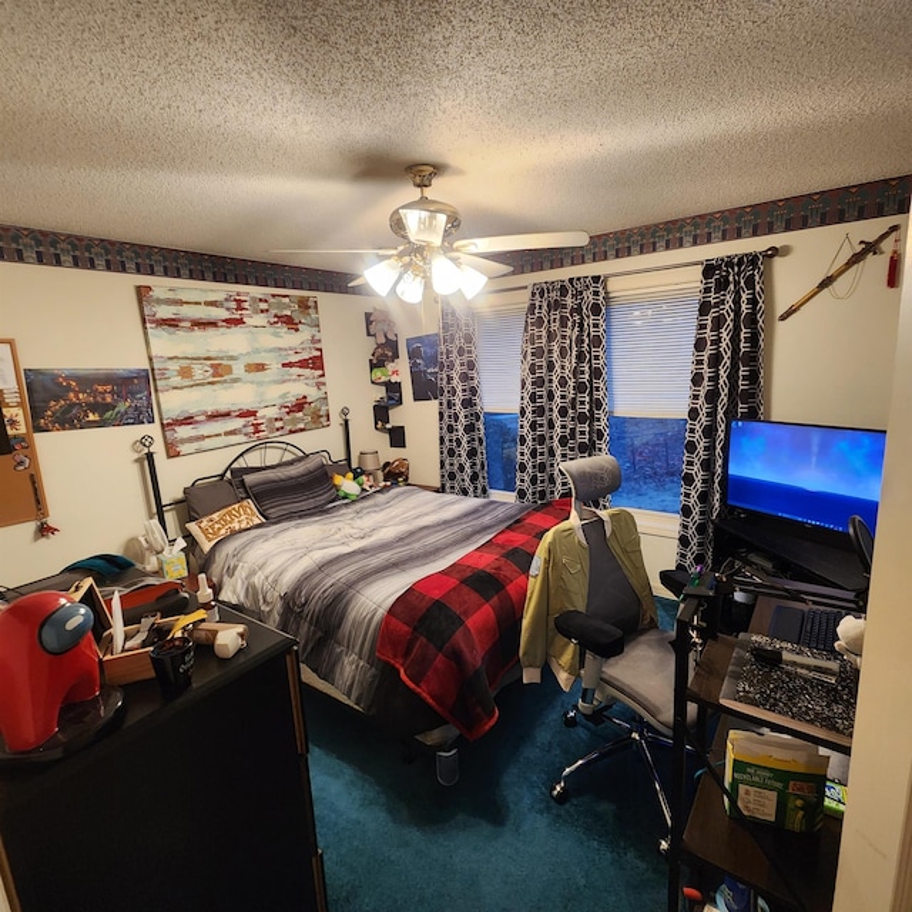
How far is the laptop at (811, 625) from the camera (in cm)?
136.4
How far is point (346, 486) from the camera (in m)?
4.02
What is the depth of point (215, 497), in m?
3.39
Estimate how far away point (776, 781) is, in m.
1.04
